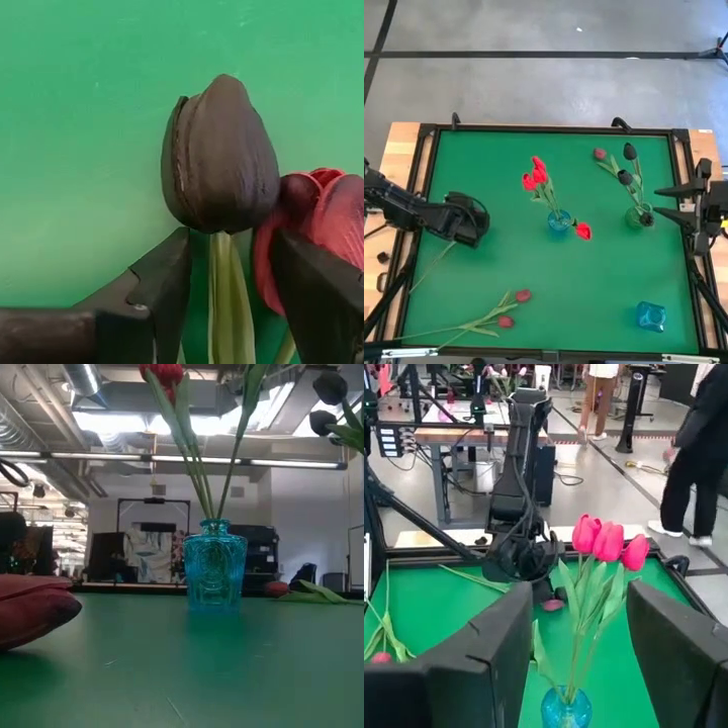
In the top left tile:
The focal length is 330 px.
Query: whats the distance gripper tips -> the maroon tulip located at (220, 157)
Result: 1.4 inches
